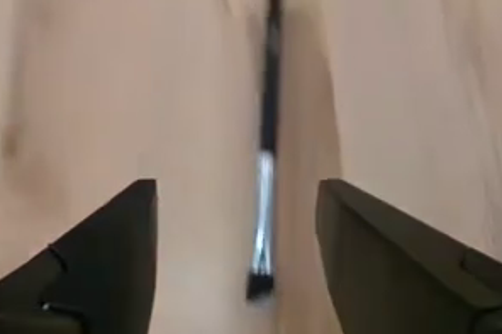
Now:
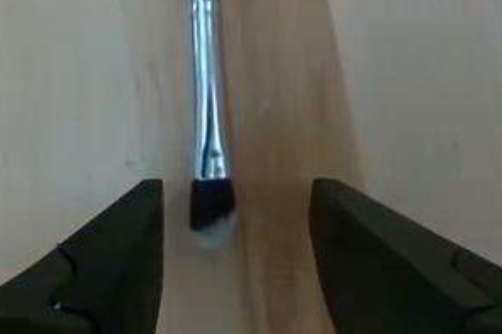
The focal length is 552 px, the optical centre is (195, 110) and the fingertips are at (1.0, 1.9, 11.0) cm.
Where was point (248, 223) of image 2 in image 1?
[282, 305]
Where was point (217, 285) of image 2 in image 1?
out of view
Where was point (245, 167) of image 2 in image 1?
[283, 272]
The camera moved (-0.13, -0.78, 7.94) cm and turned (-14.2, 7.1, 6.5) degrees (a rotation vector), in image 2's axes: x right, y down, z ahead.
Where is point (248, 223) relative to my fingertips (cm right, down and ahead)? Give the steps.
Same point in image 1: (282, 305)
Lens distortion: small
Corrected for the turn = (282, 305) rotated by (14.2, -7.1, -6.5) degrees = (223, 153)
Disparity in y = 153 - 223 = -70 px
Pixels from centre = 153 - 110 = 43 px
Depth = (focal length * move down - pixels from centre * move ahead) / disparity = (552 * (-0.78) - 43 * 7.94) / (-70) = (-430.56 - 341.42) / (-70) = -771.98 / (-70) = 11.0 cm
Right of the camera = (x - centre x) * depth / focal length = (248 - 195) * 11.0 / 552 = 1.1 cm
Down from the camera = (y - centre y) * depth / focal length = (223 - 110) * 11.0 / 552 = 2.3 cm
From the fingertips = (right, down, depth) - fingertips = (1.1, 2.3, 11.0) - (1.0, 1.9, 11.0) = (0.1, 0.4, 0.0) cm
Between the fingers? yes
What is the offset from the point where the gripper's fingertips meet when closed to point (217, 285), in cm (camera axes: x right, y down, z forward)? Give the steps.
Same point in image 1: out of view, so can't triangulate
Depth ~ 10.8 cm
Right of the camera = (x - centre x) * depth / focal length = (217 - 195) * 10.8 / 552 = 0.4 cm
Down from the camera = (y - centre y) * depth / focal length = (285 - 110) * 10.8 / 552 = 3.4 cm
From the fingertips = (right, down, depth) - fingertips = (0.4, 3.4, 10.8) - (1.0, 1.9, 11.0) = (-0.6, 1.5, -0.2) cm
Between the fingers? maybe
